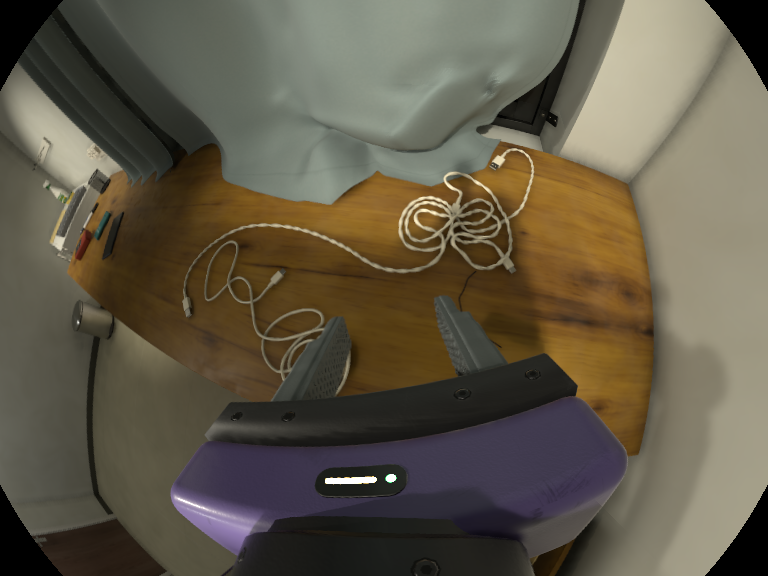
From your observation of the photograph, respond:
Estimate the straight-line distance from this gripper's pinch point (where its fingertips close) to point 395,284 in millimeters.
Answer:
143

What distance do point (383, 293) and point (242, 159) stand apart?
1.314 ft

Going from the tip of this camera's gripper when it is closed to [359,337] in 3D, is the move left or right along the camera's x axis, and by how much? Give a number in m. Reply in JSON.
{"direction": "left", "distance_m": 0.035}

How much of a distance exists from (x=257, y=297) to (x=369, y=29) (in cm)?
37.3

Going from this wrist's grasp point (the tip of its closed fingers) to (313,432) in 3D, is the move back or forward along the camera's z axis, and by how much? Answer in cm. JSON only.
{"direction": "back", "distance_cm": 12.5}

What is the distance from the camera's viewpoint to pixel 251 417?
0.224 feet

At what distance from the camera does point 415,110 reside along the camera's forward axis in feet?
0.85

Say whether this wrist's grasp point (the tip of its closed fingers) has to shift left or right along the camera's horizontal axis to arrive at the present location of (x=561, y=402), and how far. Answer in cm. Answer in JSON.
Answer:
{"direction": "right", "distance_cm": 3.6}

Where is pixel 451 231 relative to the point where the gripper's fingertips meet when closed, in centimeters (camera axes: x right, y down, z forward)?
(8.2, -9.7, 13.8)

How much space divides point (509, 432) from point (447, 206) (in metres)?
0.34

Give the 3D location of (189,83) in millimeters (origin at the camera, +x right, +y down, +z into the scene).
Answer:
(-319, -336, 244)

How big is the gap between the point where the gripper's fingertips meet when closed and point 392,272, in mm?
152

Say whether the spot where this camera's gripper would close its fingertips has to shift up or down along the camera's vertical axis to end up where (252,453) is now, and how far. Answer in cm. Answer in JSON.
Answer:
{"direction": "down", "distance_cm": 1.8}

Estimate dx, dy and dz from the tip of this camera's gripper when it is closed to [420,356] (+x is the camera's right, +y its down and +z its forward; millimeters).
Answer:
(37, 55, 110)

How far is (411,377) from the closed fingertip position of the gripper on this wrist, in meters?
0.13

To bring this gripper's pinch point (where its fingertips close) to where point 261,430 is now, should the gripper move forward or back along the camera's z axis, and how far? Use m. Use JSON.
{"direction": "back", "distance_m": 0.122}

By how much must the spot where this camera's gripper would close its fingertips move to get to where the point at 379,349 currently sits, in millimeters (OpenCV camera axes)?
(-11, 48, 118)

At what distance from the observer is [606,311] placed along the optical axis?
276 millimetres

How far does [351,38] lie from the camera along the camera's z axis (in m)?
0.19

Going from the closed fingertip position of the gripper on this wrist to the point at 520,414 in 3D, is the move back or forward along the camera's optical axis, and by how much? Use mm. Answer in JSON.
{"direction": "back", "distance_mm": 135}
